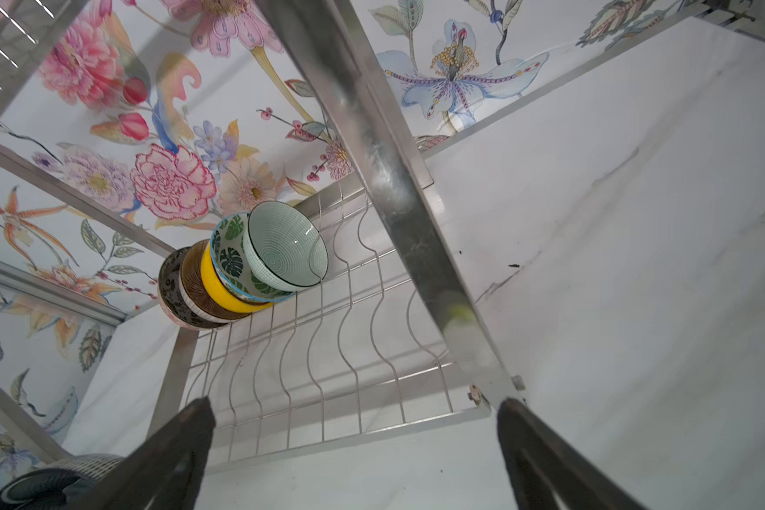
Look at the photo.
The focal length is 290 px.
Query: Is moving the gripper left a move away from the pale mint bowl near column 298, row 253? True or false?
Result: False.
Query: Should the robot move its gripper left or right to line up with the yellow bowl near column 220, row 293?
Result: left
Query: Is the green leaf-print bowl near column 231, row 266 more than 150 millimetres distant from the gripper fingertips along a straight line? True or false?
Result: True.
